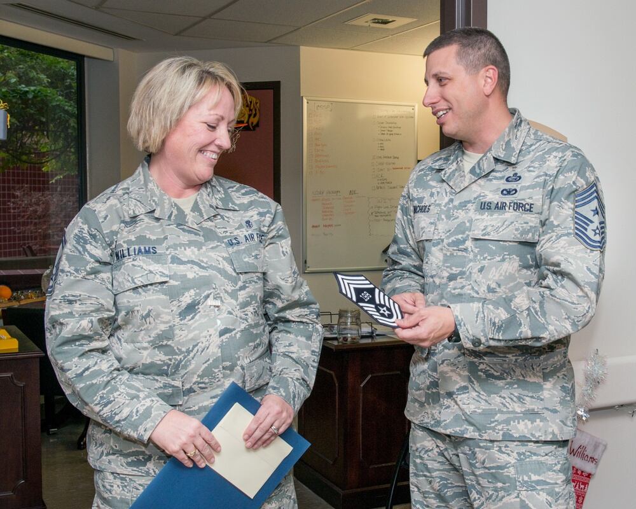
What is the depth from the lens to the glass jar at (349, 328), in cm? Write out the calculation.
Edges: (348, 309), (348, 342)
True size across the view ≈ 18.3 cm
Apparent size = 342 - 309 = 33 px
Focal length ≈ 700 px
Distance from the camera = focal length × true size / apparent size = 700 × 18.3 / 33 = 388.2 cm
